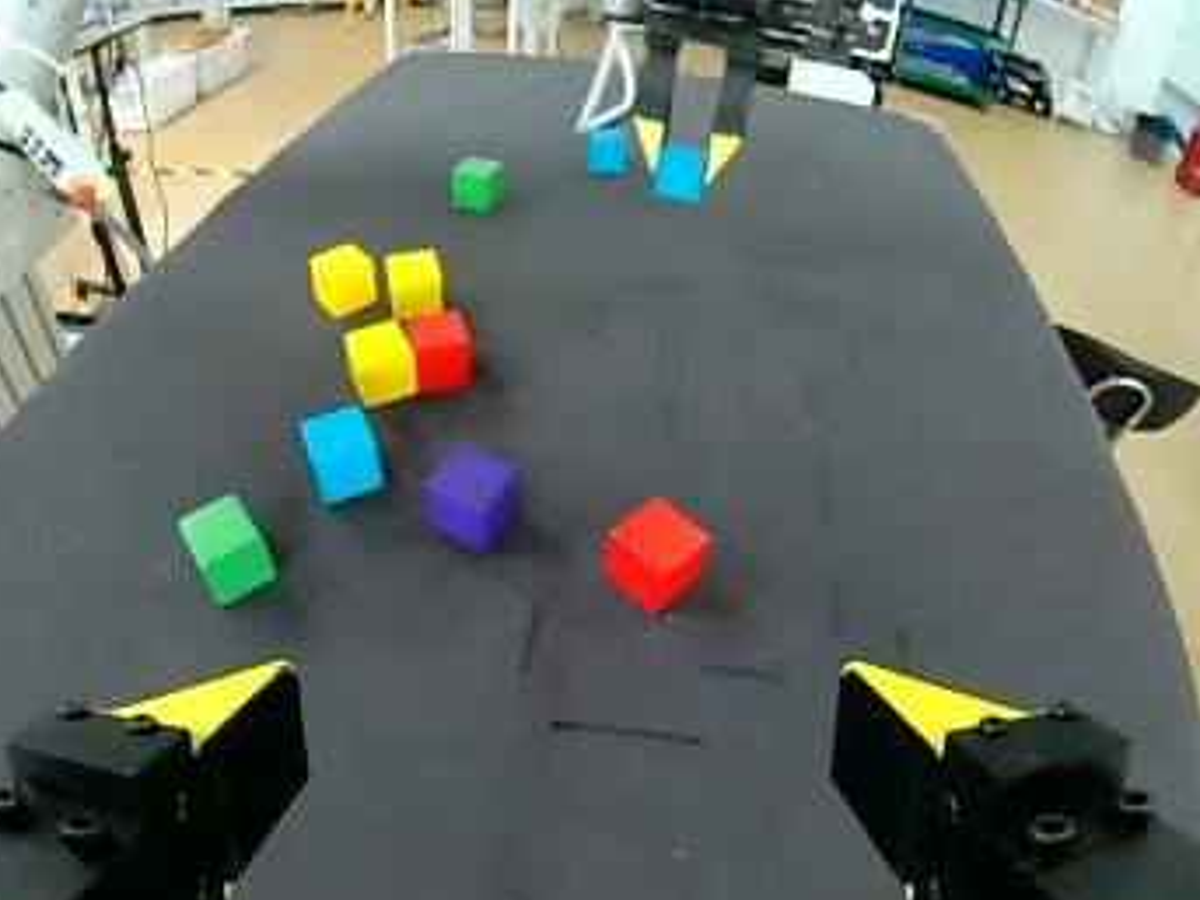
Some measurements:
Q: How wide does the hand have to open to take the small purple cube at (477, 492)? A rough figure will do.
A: roughly 4 centimetres
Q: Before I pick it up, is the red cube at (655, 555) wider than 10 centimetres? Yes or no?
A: no
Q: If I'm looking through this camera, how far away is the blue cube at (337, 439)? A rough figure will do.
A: roughly 32 centimetres
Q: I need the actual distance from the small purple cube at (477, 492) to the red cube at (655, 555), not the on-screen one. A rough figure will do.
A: roughly 8 centimetres
